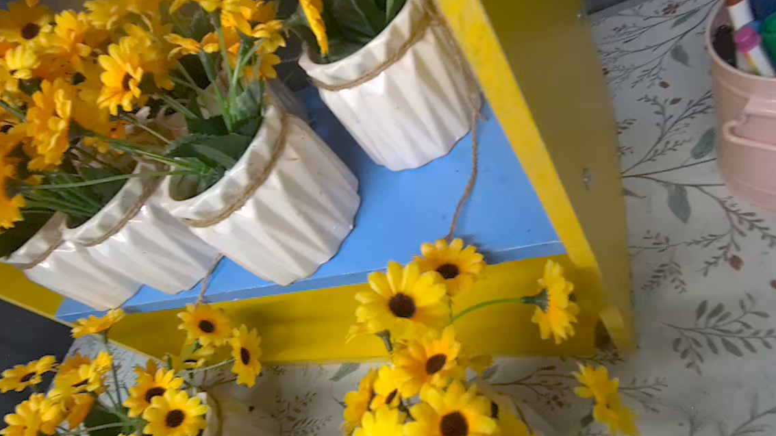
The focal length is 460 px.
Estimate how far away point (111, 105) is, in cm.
23.6
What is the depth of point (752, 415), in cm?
27.0
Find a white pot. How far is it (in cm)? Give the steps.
Position in the image: (399, 92)
Edge pixels: (371, 40), (445, 153)
Size in pixels = sqrt((445 - 371)**2 + (153 - 40)**2) = 135 px
Actual size ~ 7.8 cm
Depth = focal length * actual size / size in pixels = 460 * 7.8 / 135 = 26.6 cm
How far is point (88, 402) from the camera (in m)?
0.353
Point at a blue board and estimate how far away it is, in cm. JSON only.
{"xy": [409, 201], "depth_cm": 29.1}
